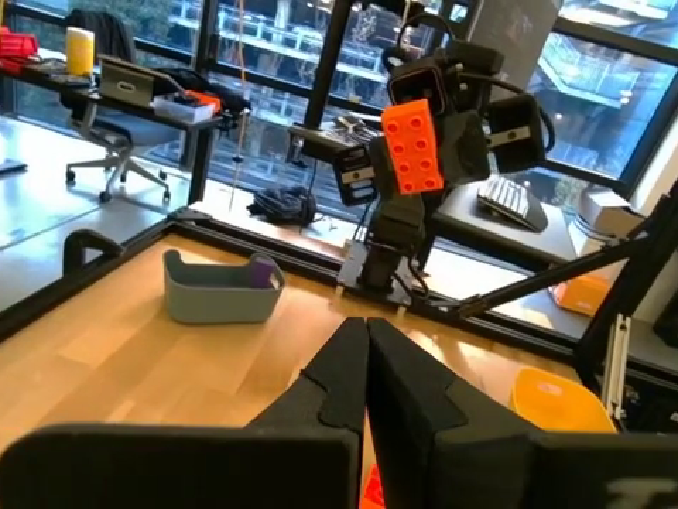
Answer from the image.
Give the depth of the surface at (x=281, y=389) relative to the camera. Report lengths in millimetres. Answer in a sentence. The surface at (x=281, y=389) appears at a camera distance of 517 mm.
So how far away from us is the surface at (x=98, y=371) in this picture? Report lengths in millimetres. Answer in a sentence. Measured from the camera, the surface at (x=98, y=371) is 461 mm away.
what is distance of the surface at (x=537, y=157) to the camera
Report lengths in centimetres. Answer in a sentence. From where the picture was taken, the surface at (x=537, y=157) is about 40.6 cm away.
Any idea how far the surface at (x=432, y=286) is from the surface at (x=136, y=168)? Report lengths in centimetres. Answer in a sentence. Going straight from the surface at (x=432, y=286) to the surface at (x=136, y=168) covers 285.2 cm.
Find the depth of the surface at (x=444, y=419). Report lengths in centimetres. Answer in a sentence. The z-distance from the camera to the surface at (x=444, y=419) is 6.1 cm.
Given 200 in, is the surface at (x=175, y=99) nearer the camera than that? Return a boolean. True
